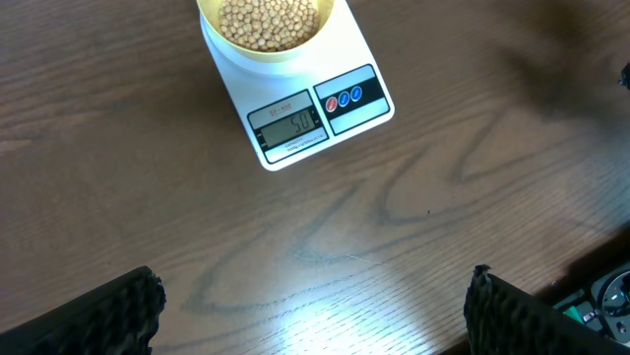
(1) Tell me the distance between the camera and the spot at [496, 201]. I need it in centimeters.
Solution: 35.6
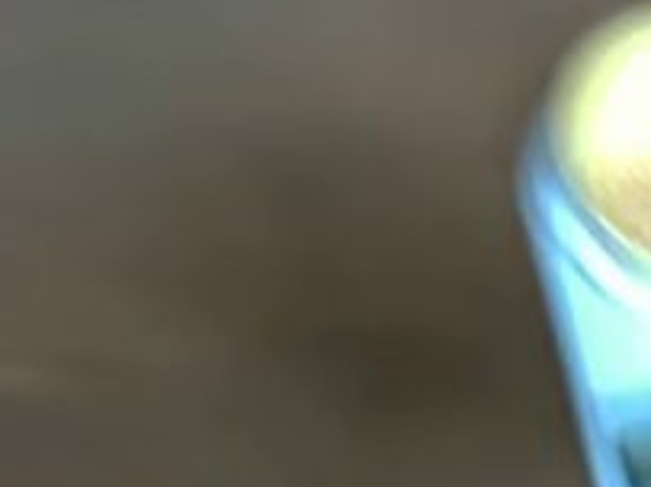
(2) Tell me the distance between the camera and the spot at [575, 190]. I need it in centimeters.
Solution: 42.4
